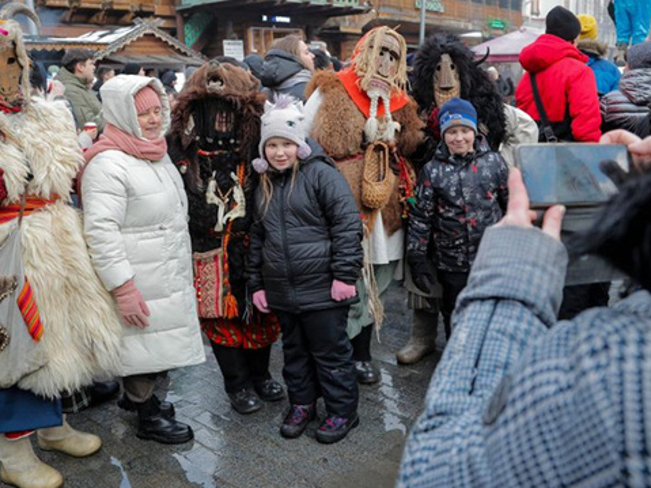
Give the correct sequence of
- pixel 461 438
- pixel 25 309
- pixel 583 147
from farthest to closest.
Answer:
pixel 25 309, pixel 583 147, pixel 461 438

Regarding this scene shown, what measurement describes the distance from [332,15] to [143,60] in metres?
8.53

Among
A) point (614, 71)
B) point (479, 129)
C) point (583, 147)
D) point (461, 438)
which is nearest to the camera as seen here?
point (461, 438)

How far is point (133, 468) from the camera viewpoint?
3.24 m

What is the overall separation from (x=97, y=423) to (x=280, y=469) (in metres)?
1.30

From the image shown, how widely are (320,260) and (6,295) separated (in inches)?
60.2

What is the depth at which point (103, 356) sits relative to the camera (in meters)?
3.12

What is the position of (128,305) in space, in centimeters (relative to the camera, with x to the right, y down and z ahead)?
(-100, 31, 315)

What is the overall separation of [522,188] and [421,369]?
3404 mm

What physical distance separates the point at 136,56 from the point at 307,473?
13251 millimetres

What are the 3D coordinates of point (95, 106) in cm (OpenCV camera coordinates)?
(-245, -147, 666)

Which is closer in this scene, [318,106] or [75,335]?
[75,335]

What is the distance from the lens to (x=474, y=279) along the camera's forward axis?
39.4 inches

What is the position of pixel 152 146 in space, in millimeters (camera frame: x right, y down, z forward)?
(-915, -519, 3293)

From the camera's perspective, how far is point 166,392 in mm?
4152

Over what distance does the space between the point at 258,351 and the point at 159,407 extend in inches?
28.5

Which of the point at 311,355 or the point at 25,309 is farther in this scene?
the point at 311,355

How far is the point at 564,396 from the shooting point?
0.76m

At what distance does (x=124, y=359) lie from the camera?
129 inches

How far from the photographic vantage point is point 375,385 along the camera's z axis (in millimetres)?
4095

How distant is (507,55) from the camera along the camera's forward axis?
12.9 m

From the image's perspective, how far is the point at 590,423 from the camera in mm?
726
